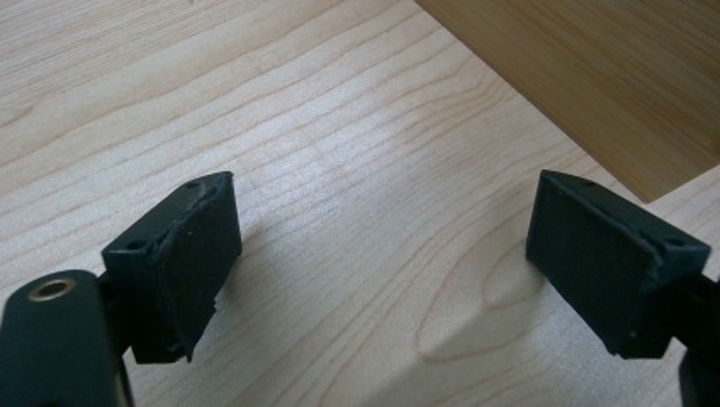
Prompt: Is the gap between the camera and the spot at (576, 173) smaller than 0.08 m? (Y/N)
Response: N

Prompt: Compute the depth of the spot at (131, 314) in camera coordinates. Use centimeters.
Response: 6.2 cm

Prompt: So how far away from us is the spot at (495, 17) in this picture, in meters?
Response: 0.113 m

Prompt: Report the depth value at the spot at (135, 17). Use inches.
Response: 5.3 in

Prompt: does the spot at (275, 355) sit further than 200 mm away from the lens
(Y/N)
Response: N

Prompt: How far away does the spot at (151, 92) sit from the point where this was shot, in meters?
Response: 0.121 m

